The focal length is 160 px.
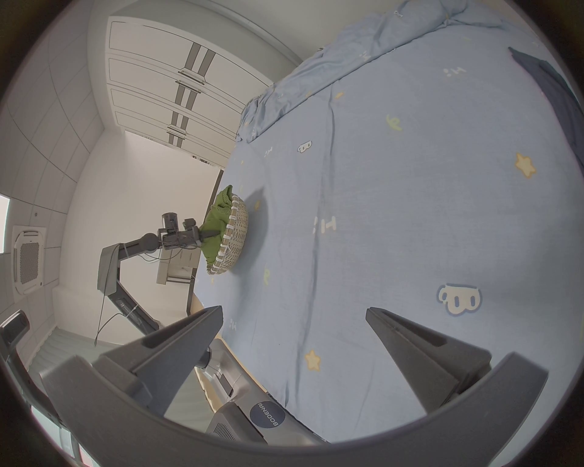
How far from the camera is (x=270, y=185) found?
0.476 m

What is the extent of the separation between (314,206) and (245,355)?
16.78 inches

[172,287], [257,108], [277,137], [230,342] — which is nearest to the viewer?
[230,342]

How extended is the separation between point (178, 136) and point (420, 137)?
225.1 centimetres

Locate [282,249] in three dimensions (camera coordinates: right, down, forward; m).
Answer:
(-0.020, 0.035, 0.356)

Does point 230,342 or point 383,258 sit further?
point 230,342

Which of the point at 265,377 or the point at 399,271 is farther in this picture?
the point at 265,377

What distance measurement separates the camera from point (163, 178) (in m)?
2.371

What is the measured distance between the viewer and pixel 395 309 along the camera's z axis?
0.538 ft

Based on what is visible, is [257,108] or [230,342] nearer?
[230,342]

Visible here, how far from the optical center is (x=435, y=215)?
15.5cm

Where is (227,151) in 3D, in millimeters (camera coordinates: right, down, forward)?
(-805, -1043, 1778)

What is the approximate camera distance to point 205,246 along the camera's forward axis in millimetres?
503

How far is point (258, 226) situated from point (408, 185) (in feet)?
1.273

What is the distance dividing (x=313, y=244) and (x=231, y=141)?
5.970 feet

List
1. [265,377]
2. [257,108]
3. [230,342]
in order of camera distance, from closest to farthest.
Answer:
1. [265,377]
2. [230,342]
3. [257,108]

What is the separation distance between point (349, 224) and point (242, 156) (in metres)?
0.825

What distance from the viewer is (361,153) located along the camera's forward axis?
261 millimetres

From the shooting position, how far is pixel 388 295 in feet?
0.578

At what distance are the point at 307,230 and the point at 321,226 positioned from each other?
0.116ft

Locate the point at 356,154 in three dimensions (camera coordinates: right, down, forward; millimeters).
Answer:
(125, -151, 268)

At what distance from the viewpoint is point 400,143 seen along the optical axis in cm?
20.5

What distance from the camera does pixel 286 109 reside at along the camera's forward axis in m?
0.555
